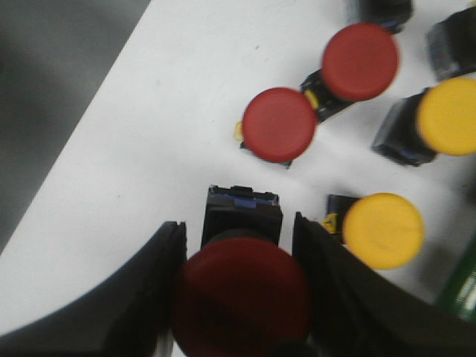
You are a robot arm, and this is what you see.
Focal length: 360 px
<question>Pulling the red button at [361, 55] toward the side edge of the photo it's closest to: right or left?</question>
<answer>right</answer>
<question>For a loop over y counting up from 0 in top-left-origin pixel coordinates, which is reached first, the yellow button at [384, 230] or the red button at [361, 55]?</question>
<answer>the red button</answer>
